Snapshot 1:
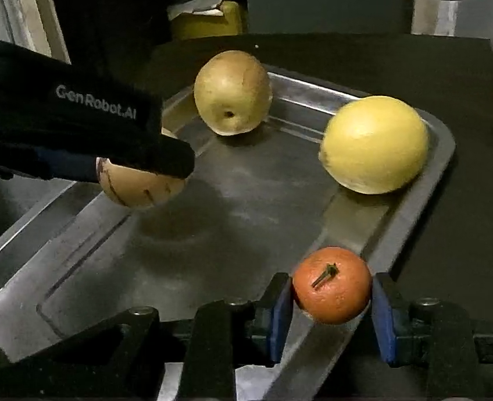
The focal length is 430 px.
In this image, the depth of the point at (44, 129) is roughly 0.123 meters.
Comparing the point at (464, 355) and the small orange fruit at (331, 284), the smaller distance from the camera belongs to the point at (464, 355).
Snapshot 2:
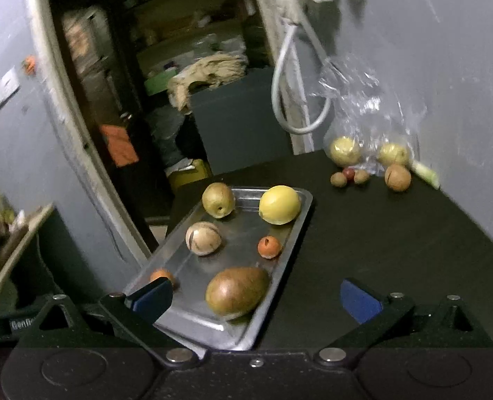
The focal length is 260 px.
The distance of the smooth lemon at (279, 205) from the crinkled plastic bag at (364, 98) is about 0.243 meters.
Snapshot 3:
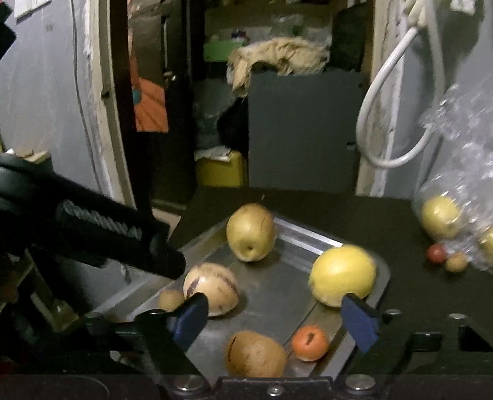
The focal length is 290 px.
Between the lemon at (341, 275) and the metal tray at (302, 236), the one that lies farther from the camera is the metal tray.
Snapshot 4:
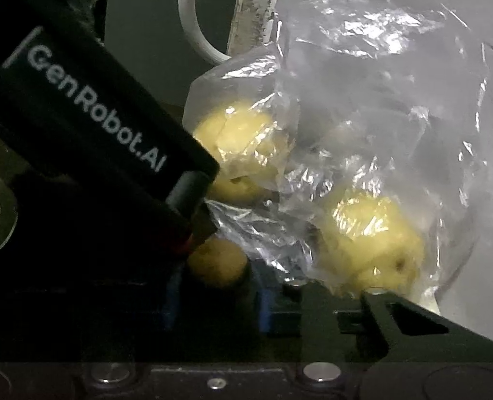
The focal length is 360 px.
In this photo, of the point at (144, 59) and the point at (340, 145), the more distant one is the point at (144, 59).
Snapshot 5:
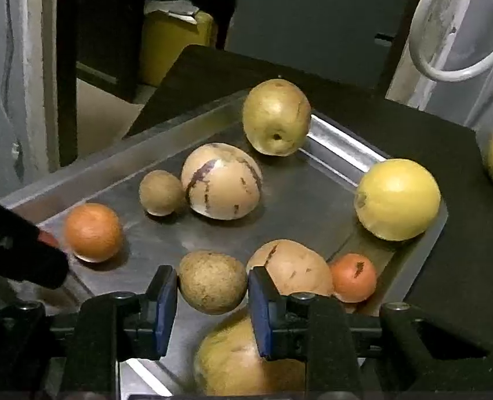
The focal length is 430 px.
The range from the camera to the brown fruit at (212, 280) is 0.146 meters.
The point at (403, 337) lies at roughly 0.081 meters from the camera.
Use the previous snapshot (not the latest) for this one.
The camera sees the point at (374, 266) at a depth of 0.153 meters.
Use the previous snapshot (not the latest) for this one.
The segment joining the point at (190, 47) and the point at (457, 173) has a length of 0.868 meters.
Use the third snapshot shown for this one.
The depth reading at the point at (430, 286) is 0.265 meters.
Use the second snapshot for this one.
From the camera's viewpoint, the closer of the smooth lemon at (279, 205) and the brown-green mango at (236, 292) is the brown-green mango.
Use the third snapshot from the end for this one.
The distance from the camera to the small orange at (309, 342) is 0.199 meters.
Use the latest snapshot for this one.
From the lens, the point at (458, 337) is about 0.080 meters away.
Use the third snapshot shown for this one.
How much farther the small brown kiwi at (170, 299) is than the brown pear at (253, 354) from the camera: 0.071 meters.
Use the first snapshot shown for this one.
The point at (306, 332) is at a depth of 0.197 meters.
